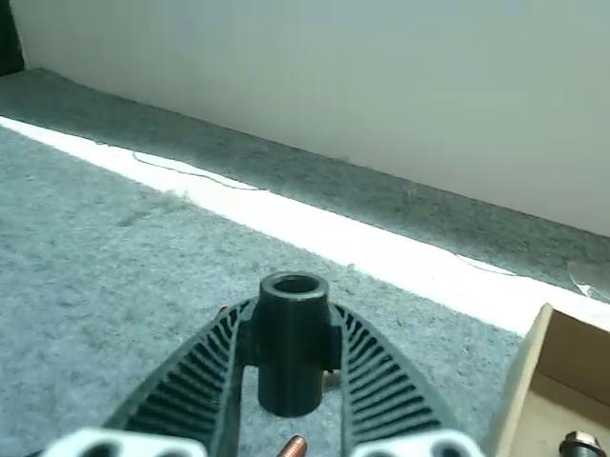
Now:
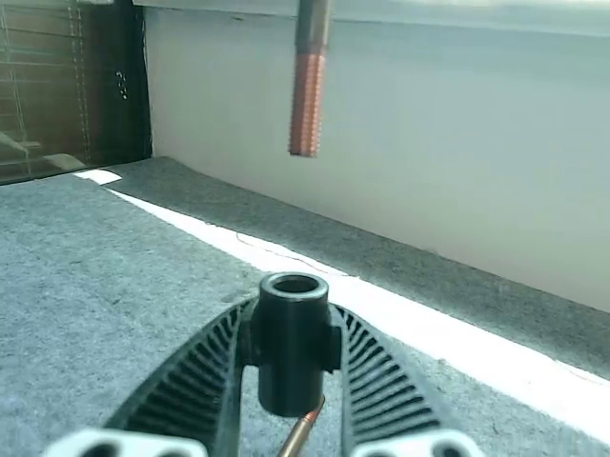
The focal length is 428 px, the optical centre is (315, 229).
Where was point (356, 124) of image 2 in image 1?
[258, 21]
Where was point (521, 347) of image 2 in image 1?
[426, 246]
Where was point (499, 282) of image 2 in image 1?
[408, 185]
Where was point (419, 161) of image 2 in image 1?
[327, 63]
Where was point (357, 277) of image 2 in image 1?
[268, 190]
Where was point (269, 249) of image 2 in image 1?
[171, 168]
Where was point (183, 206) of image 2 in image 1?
[68, 125]
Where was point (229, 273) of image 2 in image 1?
[126, 196]
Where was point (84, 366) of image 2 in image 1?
out of view
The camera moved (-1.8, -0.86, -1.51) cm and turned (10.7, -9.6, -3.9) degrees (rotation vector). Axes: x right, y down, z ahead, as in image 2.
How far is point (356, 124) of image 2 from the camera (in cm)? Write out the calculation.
Match in image 1: (258, 21)
Lens distortion: small
Without the rotation = (258, 21) rotated by (-10.7, 9.6, 3.9) degrees = (342, 113)
Disparity in x = 342 - 356 = -14 px
Pixels from centre = 342 - 315 = 27 px
Depth = (focal length · move right - pixels from centre · move ahead) / disparity = (428 · (-1.8) - 27 · (-1.51)) / (-14) = (-770.4 - (-40.77)) / (-14) = -729.63 / (-14) = 52.1 cm
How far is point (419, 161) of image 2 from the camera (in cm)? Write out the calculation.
Match in image 1: (327, 63)
Lens distortion: small
Without the rotation = (327, 63) rotated by (-10.7, 9.6, 3.9) degrees = (406, 151)
Disparity in x = 406 - 419 = -13 px
Pixels from centre = 406 - 315 = 91 px
Depth = (focal length · move right - pixels from centre · move ahead) / disparity = (428 · (-1.8) - 91 · (-1.51)) / (-13) = (-770.4 - (-137.41)) / (-13) = -632.99 / (-13) = 48.7 cm
